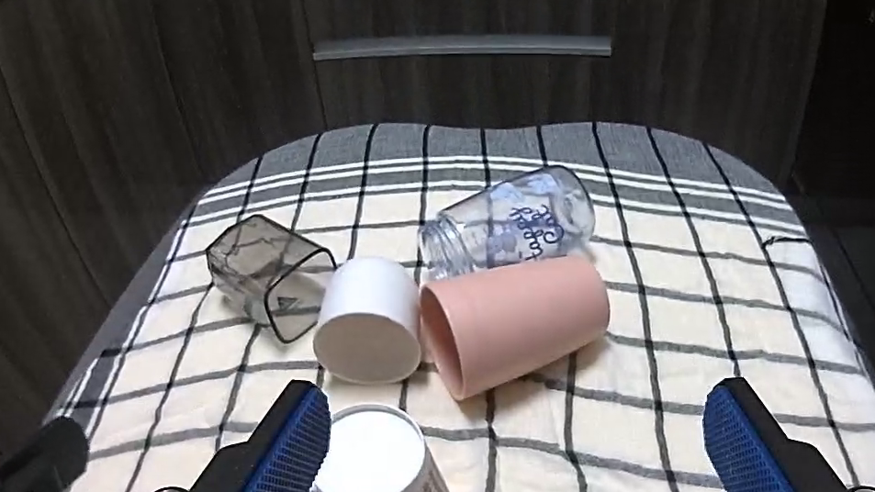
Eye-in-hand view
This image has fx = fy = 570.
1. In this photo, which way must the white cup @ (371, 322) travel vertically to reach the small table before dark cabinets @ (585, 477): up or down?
down
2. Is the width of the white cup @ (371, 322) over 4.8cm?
yes
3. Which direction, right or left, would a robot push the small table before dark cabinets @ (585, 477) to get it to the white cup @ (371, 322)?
left
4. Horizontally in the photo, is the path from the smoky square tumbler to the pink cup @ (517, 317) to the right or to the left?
right
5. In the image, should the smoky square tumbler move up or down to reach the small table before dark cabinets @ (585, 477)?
down
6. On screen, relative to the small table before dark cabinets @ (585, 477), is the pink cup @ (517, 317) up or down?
up
